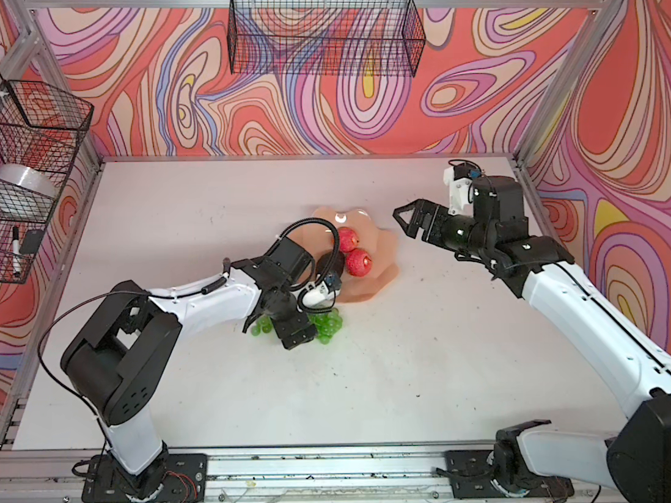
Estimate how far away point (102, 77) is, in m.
1.078
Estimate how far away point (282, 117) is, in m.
1.185
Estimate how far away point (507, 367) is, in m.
0.895
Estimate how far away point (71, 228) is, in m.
1.139
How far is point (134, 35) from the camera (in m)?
1.001
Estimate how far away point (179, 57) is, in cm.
104.7
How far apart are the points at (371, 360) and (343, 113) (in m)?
0.622
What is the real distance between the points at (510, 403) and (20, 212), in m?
0.943
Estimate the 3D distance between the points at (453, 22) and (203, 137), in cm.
68.1
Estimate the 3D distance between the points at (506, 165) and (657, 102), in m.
0.438
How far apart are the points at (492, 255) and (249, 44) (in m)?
0.710
